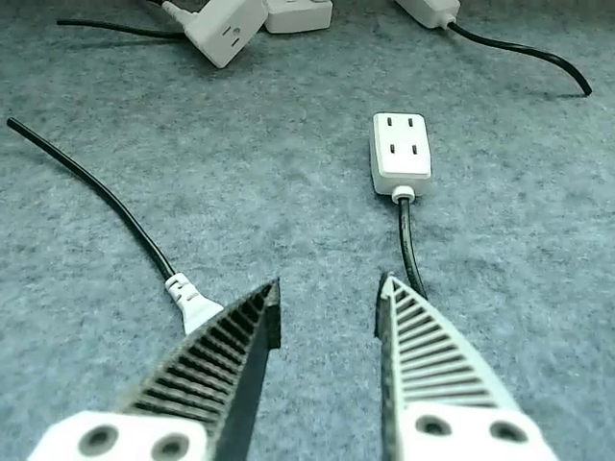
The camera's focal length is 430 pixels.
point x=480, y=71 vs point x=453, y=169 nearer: point x=453, y=169
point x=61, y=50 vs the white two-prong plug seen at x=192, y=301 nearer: white two-prong plug seen at x=192, y=301
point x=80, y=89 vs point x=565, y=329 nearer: point x=565, y=329
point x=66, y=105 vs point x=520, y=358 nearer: point x=520, y=358
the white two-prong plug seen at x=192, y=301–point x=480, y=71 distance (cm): 26.7
